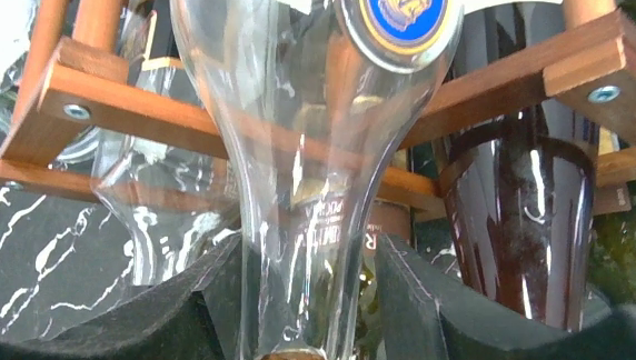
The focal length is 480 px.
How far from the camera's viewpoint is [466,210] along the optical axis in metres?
0.20

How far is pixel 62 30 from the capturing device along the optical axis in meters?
0.25

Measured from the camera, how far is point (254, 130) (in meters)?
0.12

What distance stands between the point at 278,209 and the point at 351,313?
0.114ft

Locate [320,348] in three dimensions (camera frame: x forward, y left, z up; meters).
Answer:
(0.121, -0.001, -0.042)

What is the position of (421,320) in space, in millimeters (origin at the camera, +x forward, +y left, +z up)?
(85, -18, -25)

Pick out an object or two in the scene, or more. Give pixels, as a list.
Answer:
- clear corked wine bottle [311,132]

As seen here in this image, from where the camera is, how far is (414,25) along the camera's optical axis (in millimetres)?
118

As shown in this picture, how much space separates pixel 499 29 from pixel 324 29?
11.0 cm

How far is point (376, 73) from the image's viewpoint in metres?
0.12

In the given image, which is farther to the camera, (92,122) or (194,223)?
(194,223)

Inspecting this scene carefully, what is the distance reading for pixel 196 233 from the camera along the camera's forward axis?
20.6 cm

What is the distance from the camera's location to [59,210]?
38.8cm

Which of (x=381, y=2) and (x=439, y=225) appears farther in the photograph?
(x=439, y=225)

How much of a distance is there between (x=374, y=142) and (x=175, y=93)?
0.10 metres

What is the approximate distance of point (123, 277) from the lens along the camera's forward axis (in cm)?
36.5

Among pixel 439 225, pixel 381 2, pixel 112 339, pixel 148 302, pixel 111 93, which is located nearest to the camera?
pixel 112 339

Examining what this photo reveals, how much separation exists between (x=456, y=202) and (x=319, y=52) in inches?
4.56
